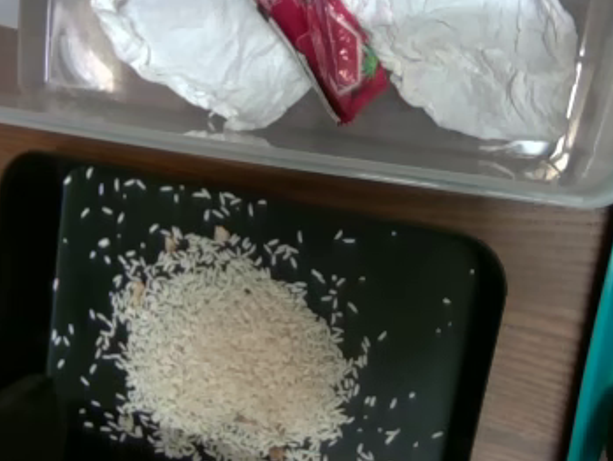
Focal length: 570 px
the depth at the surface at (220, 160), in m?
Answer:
0.322m, roughly.
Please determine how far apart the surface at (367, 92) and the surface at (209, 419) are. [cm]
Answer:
Roughly 21.1cm.
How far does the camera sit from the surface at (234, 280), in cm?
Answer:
It's about 32.8cm away.
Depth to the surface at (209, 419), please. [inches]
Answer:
Roughly 13.6in.
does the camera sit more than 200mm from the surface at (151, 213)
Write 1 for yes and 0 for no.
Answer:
1
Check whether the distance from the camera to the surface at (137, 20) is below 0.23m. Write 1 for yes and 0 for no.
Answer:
0
